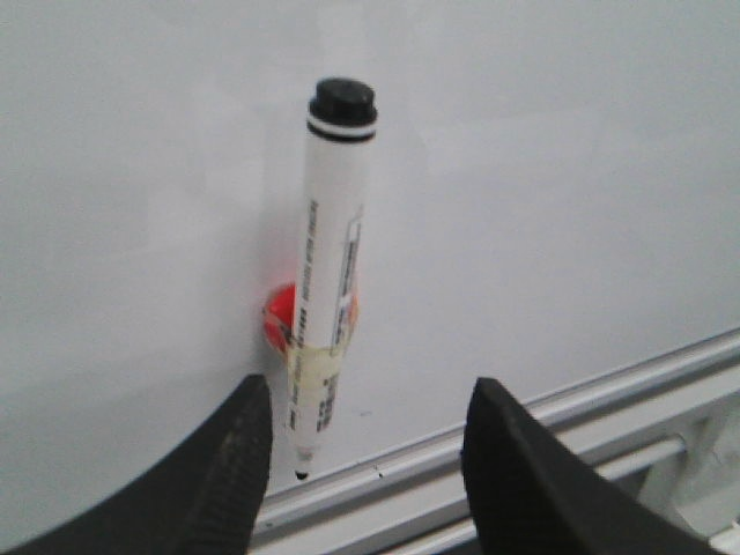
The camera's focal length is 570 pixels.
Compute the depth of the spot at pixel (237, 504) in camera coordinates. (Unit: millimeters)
90 mm from the camera.
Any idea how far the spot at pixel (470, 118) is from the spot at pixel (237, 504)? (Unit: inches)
Straight line: 5.0 in.
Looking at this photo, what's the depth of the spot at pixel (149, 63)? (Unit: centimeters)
Depth: 13.8 cm.
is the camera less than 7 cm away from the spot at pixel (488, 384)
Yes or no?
No
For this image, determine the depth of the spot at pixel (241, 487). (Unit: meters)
The spot at pixel (241, 487) sits about 0.091 m away.
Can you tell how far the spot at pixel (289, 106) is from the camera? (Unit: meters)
Roughly 0.155 m from the viewpoint.
